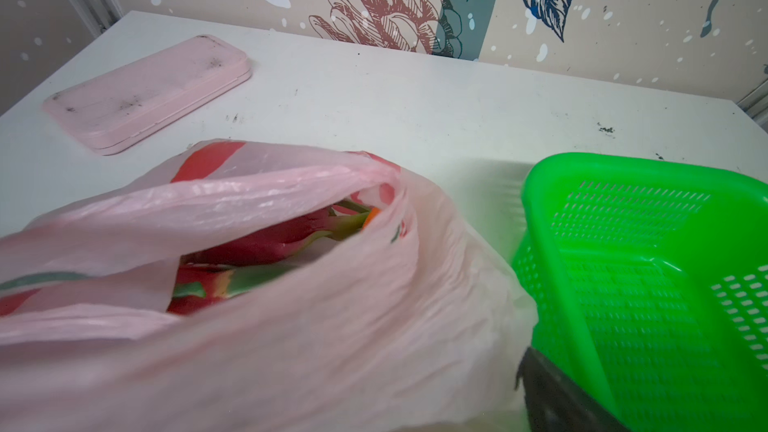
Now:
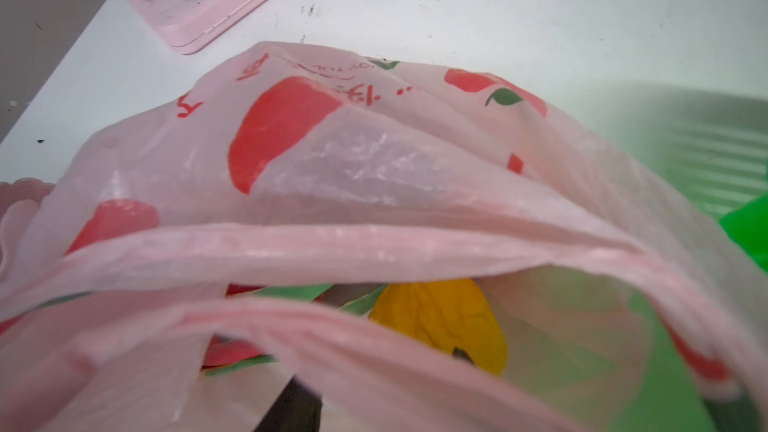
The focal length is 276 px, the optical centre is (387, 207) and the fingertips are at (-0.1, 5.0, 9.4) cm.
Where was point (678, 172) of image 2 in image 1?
[506, 210]
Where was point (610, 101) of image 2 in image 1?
[459, 171]
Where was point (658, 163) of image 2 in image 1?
[493, 205]
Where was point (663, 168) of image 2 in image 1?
[497, 209]
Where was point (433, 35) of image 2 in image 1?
[337, 134]
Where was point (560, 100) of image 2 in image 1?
[429, 172]
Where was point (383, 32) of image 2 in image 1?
[298, 133]
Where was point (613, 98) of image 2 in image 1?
[461, 168]
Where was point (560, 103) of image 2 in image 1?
[426, 173]
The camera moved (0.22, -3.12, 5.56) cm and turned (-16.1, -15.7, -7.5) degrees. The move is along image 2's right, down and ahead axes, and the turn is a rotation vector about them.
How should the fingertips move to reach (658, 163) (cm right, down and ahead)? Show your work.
In image 1: (493, 205)
Lens distortion: small
Corrected for the turn = (493, 205) rotated by (16.1, 15.7, 7.5) degrees = (605, 141)
Shift in x = 605 - 658 = -53 px
Pixels from centre = 605 - 387 = 218 px
Depth = (focal length × move right - pixels from centre × move ahead) / shift = (276 × 0.22 - 218 × 5.56) / (-53) = (60.72 - 1212.08) / (-53) = -1151.36 / (-53) = 21.7 cm
Right of the camera ≈ 21.4 cm
Down from the camera ≈ -3.3 cm
Offset = (right, down, depth) - fingertips = (21.4, -3.3, 21.7) - (-0.1, 5.0, 9.4) = (21.5, -8.3, 12.3) cm
Between the fingers? no
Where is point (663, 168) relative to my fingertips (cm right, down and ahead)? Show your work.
In image 1: (497, 209)
Lens distortion: small
Corrected for the turn = (497, 209) rotated by (16.1, 15.7, 7.5) degrees = (609, 146)
Shift in x = 609 - 663 = -54 px
Pixels from centre = 609 - 387 = 222 px
Depth = (focal length × move right - pixels from centre × move ahead) / shift = (276 × 0.22 - 222 × 5.56) / (-54) = (60.72 - 1234.32) / (-54) = -1173.6 / (-54) = 21.7 cm
Right of the camera ≈ 21.9 cm
Down from the camera ≈ -2.8 cm
Offset = (right, down, depth) - fingertips = (21.9, -2.8, 21.7) - (-0.1, 5.0, 9.4) = (22.0, -7.8, 12.3) cm
Between the fingers? no
